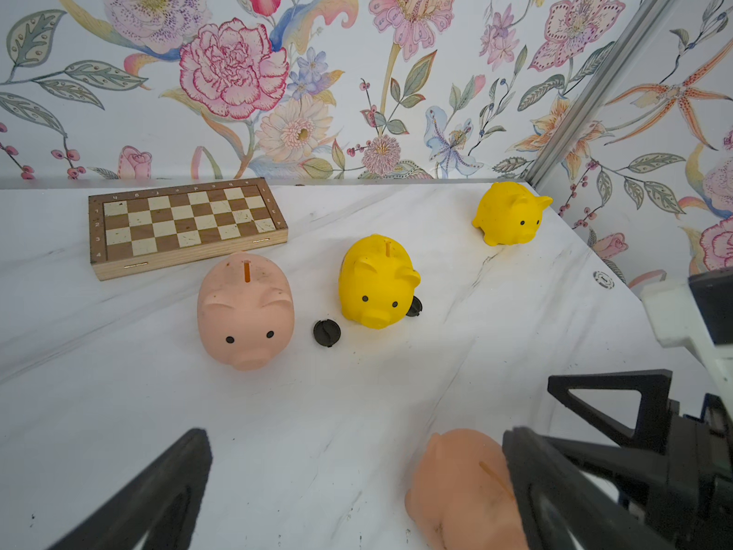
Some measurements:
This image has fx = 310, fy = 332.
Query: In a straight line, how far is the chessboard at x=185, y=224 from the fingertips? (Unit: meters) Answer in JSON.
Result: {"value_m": 0.424}
